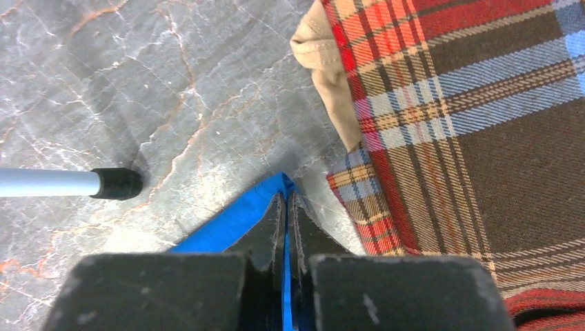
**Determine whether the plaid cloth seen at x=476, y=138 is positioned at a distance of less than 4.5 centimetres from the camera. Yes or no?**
no

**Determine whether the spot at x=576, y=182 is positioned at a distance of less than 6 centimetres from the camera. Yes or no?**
no

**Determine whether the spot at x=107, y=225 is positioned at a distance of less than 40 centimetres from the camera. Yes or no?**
yes

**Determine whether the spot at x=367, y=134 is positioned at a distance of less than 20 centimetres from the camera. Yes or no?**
yes

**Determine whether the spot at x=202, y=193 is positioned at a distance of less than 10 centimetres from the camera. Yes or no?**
no

